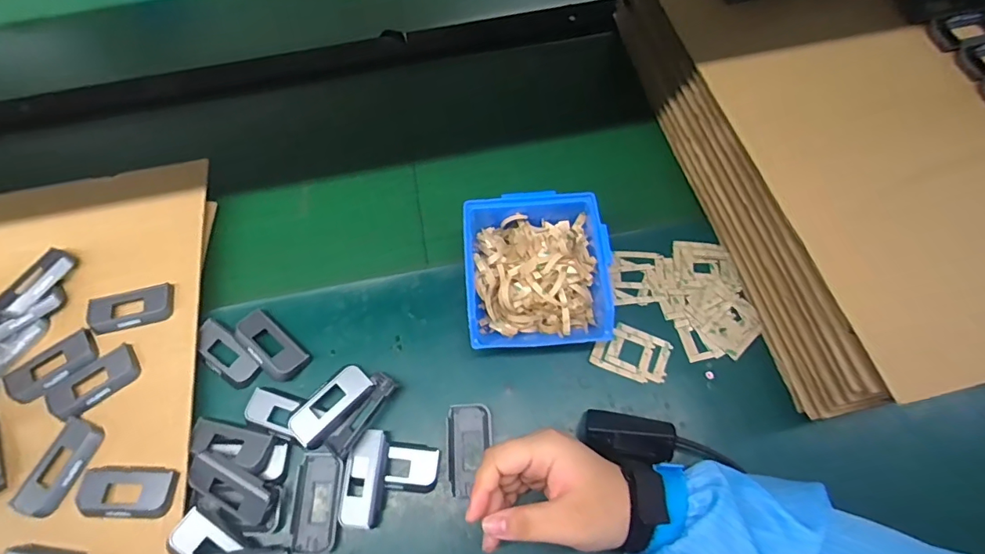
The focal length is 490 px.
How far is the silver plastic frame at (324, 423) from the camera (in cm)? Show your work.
Edges: (295, 439), (364, 371)
True size ≈ 8.5 cm
Apparent size = √((364 - 295)² + (439 - 371)²) = 97 px
Depth = focal length · true size / apparent size = 490 · 8.5 / 97 = 42.9 cm
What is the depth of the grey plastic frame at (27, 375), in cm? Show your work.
Edges: (8, 395), (95, 341)
True size ≈ 9.3 cm
Apparent size = √((95 - 8)² + (395 - 341)²) = 102 px
Depth = focal length · true size / apparent size = 490 · 9.3 / 102 = 44.7 cm
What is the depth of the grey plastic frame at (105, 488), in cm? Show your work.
Edges: (77, 491), (174, 493)
True size ≈ 7.8 cm
Apparent size = √((174 - 77)² + (493 - 491)²) = 97 px
Depth = focal length · true size / apparent size = 490 · 7.8 / 97 = 39.4 cm
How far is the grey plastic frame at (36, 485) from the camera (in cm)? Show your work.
Edges: (90, 422), (24, 515)
True size ≈ 9.6 cm
Apparent size = √((90 - 24)² + (515 - 422)²) = 114 px
Depth = focal length · true size / apparent size = 490 · 9.6 / 114 = 41.3 cm
